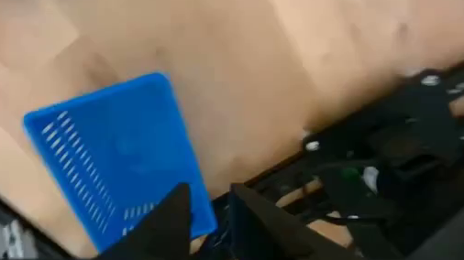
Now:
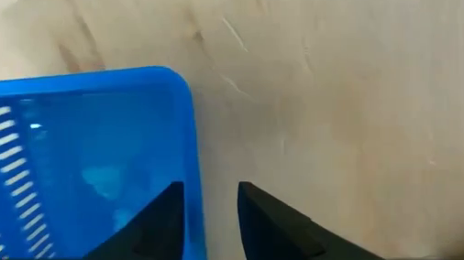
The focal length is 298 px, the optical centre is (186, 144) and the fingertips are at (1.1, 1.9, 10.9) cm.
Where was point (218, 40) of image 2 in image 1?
[172, 49]
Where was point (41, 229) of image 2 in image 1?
[100, 182]
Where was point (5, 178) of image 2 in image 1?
[79, 156]
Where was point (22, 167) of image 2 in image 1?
[84, 148]
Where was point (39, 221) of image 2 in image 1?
[98, 178]
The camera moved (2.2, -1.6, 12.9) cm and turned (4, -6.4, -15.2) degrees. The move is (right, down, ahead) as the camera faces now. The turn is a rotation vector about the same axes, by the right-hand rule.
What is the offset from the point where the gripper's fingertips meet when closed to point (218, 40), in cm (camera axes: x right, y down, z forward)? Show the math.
Same point in image 1: (172, 49)
Lens distortion: small
Without the rotation = (172, 49) rotated by (-4, 6.4, 15.2) degrees = (227, 75)
Disparity in y = 75 - 40 = 35 px
Pixels from centre = 75 - 144 = -69 px
Depth = (focal length * move down - pixels from centre * move ahead) / disparity = (298 * (-1.6) - (-69) * 12.9) / 35 = (-476.8 - (-890.1)) / 35 = 413.3 / 35 = 11.8 cm
Right of the camera = (x - centre x) * depth / focal length = (218 - 186) * 11.8 / 298 = 1.3 cm
Down from the camera = (y - centre y) * depth / focal length = (40 - 144) * 11.8 / 298 = -4.1 cm
Offset = (right, down, depth) - fingertips = (1.3, -4.1, 11.8) - (1.1, 1.9, 10.9) = (0.2, -6.0, 0.9) cm
Between the fingers? no
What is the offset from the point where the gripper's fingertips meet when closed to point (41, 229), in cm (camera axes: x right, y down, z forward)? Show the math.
Same point in image 1: (100, 182)
Lens distortion: small
Without the rotation = (100, 182) rotated by (-4, 6.4, 15.2) degrees = (125, 183)
Disparity in x = 125 - 41 = 84 px
Pixels from centre = 125 - 186 = -61 px
Depth = (focal length * move right - pixels from centre * move ahead) / disparity = (298 * 2.2 - (-61) * 12.9) / 84 = (655.6 - (-786.9)) / 84 = 1442.5 / 84 = 17.2 cm
Right of the camera = (x - centre x) * depth / focal length = (41 - 186) * 17.2 / 298 = -8.4 cm
Down from the camera = (y - centre y) * depth / focal length = (229 - 144) * 17.2 / 298 = 4.9 cm
Offset = (right, down, depth) - fingertips = (-8.4, 4.9, 17.2) - (1.1, 1.9, 10.9) = (-9.5, 3.0, 6.3) cm
Between the fingers? no
